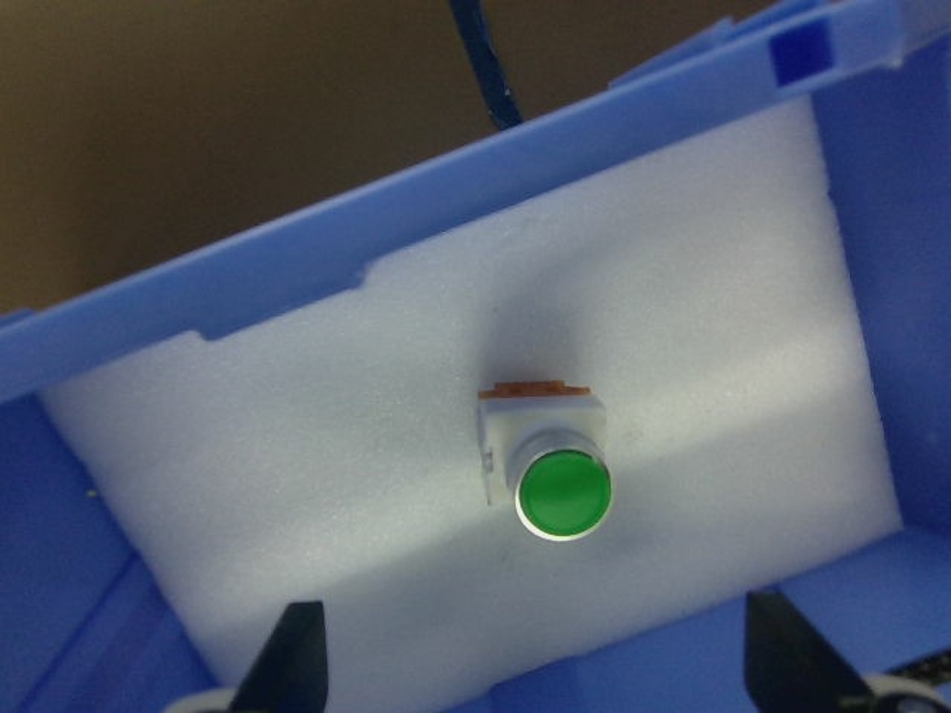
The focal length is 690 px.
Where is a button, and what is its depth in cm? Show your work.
Location: (562, 490)
Opposite edges: (516, 494), (611, 494)
Span in pixels = 611 - 516 = 95 px
Real span ≈ 2.8 cm
Depth = focal length · real span / span in pixels = 690 · 2.8 / 95 = 20.3 cm
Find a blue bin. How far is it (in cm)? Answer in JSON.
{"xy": [372, 238], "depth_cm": 11.5}
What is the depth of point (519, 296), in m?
0.25
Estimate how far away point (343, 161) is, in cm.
23.6
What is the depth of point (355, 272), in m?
0.12
